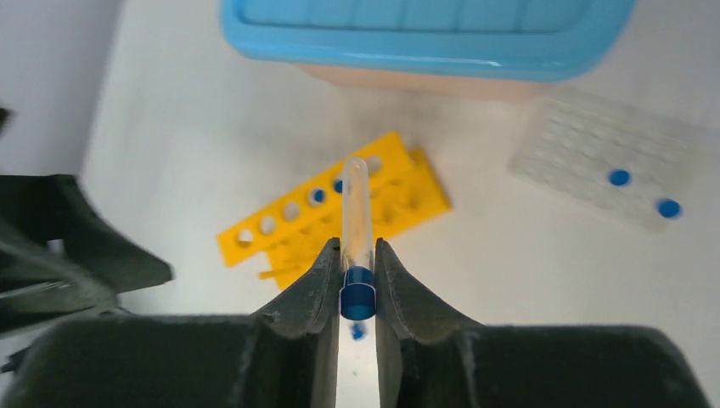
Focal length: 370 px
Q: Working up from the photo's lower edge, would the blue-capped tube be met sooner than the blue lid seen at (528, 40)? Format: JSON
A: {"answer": "yes"}
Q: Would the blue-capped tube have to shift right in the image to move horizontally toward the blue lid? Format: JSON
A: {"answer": "yes"}
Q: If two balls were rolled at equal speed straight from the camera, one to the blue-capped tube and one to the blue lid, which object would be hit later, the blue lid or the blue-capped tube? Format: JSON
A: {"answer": "the blue lid"}
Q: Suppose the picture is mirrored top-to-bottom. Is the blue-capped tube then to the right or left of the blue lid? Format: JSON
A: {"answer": "left"}
